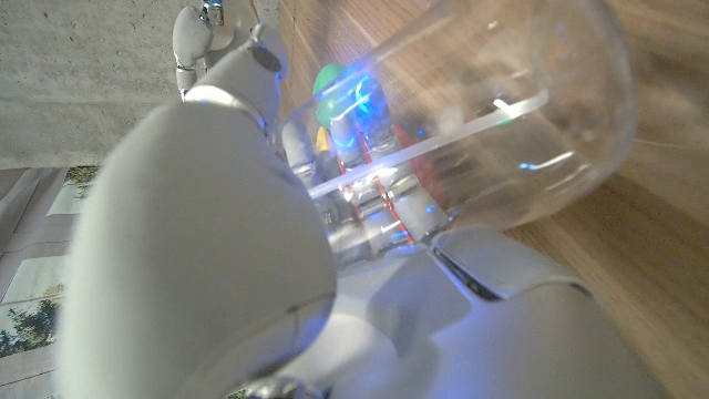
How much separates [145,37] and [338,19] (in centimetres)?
69.5

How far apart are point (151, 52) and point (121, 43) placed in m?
0.068

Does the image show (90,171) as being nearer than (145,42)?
No

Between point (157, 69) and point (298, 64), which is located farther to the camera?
point (157, 69)

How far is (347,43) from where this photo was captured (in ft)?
1.284

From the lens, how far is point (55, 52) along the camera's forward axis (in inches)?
27.30

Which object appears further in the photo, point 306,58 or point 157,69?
point 157,69

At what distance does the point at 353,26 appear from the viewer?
36.7 cm

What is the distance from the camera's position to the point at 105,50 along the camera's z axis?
2.390 ft

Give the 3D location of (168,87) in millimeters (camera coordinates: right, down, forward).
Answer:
(-619, -374, 853)

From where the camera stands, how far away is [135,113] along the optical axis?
86.8 cm

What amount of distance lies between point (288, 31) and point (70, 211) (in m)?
0.833

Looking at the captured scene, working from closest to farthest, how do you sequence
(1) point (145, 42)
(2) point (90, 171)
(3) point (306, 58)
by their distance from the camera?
(3) point (306, 58) < (1) point (145, 42) < (2) point (90, 171)

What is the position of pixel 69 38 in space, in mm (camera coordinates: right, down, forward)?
(-769, -422, 684)

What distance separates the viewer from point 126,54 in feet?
2.469

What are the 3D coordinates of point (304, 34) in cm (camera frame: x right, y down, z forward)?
(-10.8, -37.7, 59.8)

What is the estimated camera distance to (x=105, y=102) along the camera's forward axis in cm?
81.3

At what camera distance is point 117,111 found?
844mm

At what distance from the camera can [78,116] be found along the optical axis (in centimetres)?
81.2

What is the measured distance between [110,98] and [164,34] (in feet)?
0.897

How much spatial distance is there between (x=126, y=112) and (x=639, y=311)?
3.993ft

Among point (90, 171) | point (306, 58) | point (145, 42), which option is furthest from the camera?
point (90, 171)

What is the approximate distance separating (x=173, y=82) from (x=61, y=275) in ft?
1.987
